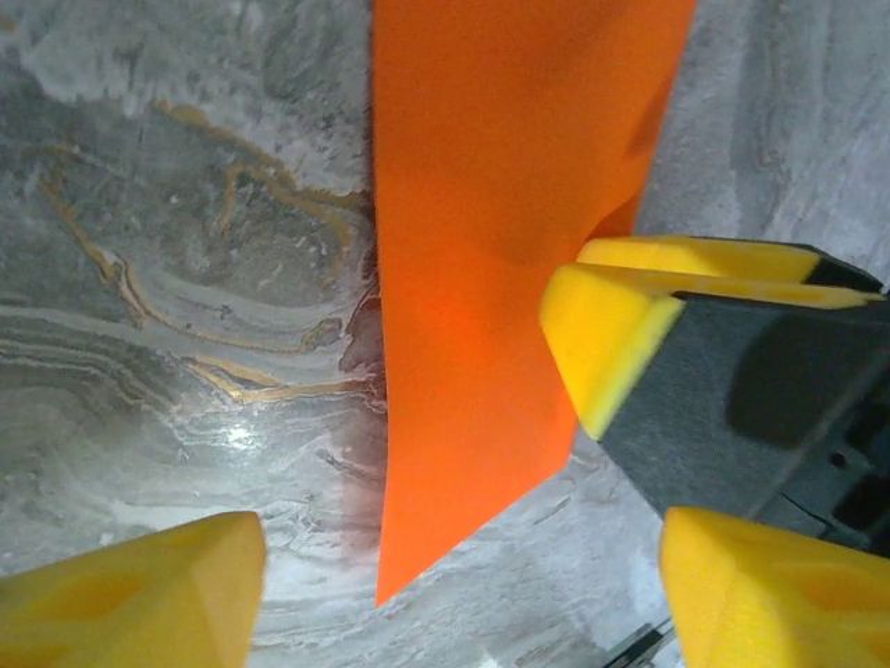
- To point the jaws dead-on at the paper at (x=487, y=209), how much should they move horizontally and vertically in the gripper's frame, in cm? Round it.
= 1 to the right, then 4 up
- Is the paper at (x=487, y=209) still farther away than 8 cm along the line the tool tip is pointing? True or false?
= False
